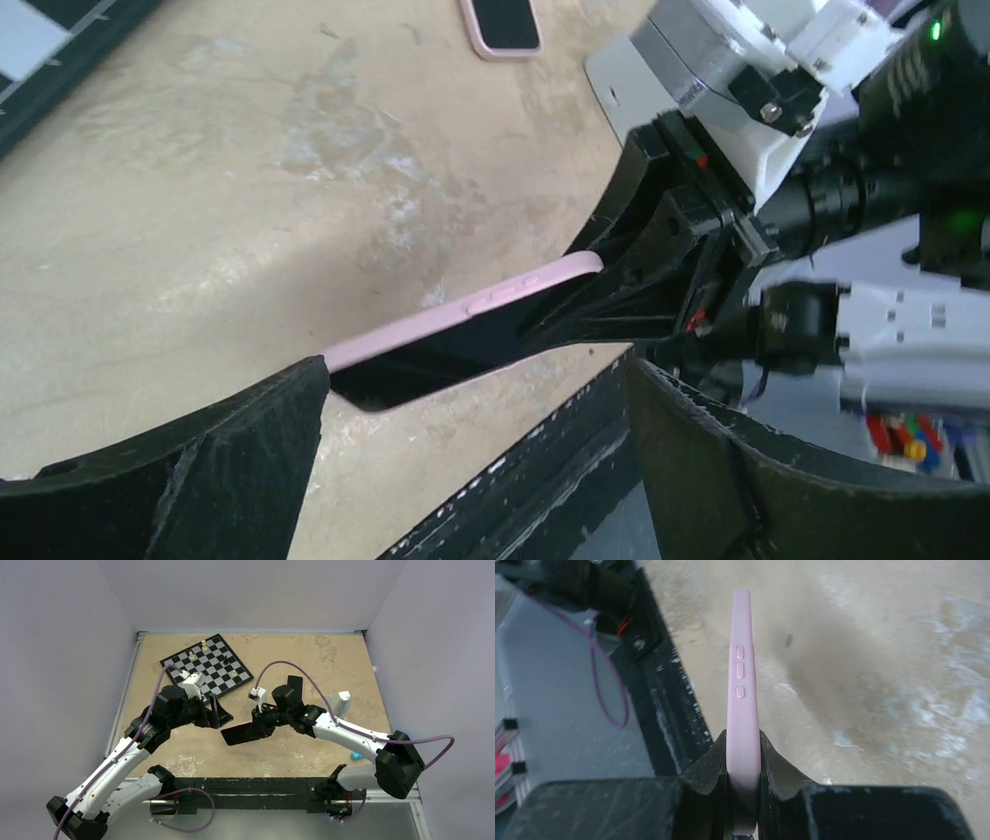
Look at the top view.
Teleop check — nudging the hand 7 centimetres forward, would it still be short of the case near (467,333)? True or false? False
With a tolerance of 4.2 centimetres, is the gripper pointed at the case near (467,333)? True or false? False
